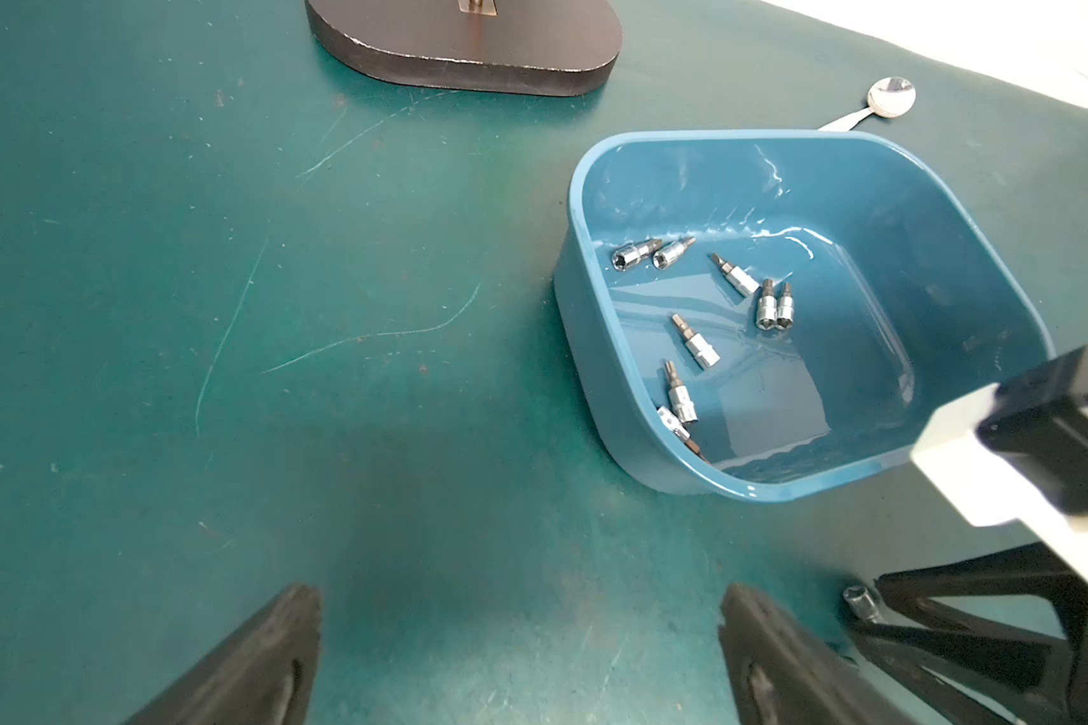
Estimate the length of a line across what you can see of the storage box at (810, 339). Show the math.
Real size ≈ 16.8 cm
Edges: (747, 130), (853, 481)
Size in pixels = √((853 − 747)² + (481 − 130)²) = 367 px
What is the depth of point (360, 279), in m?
0.214
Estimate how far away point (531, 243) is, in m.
0.245
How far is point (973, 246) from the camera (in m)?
0.228
